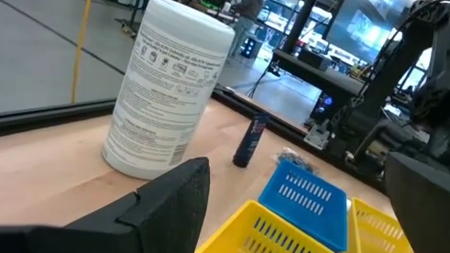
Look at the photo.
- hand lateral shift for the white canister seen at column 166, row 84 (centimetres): 12.5 to the left
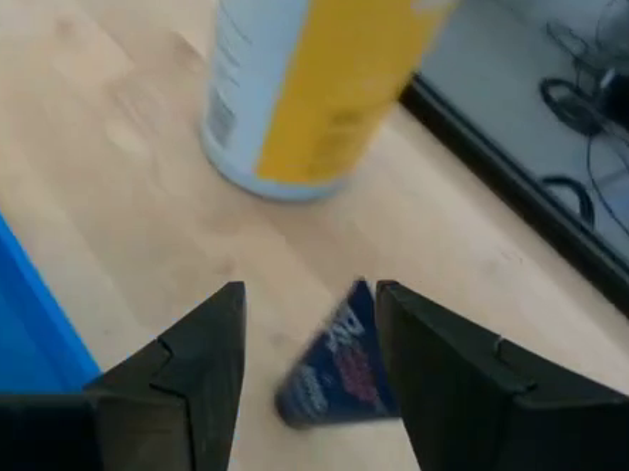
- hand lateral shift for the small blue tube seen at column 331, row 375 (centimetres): 1.4 to the right
